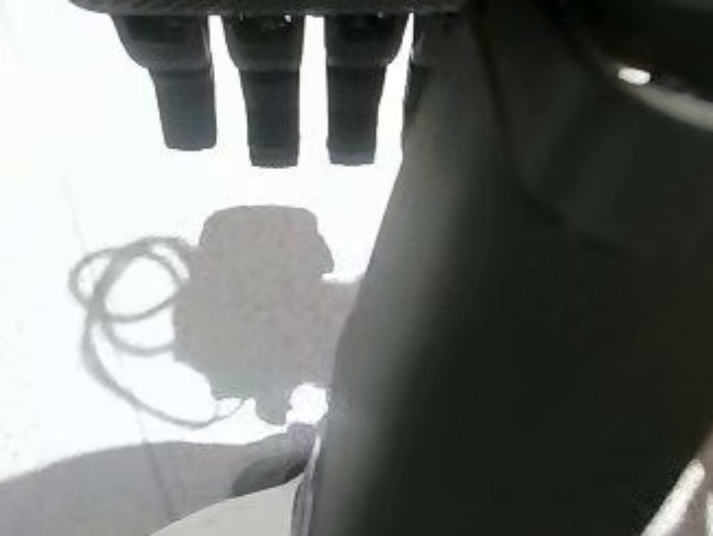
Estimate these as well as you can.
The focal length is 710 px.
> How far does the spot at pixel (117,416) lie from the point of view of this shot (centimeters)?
47.4 centimeters.
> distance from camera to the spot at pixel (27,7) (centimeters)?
51.0 centimeters.
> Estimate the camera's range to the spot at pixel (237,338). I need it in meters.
0.499 meters.
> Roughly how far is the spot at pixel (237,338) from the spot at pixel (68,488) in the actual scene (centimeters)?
13.6 centimeters.
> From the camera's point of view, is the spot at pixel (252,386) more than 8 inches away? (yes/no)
Yes.
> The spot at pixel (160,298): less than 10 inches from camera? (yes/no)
No.
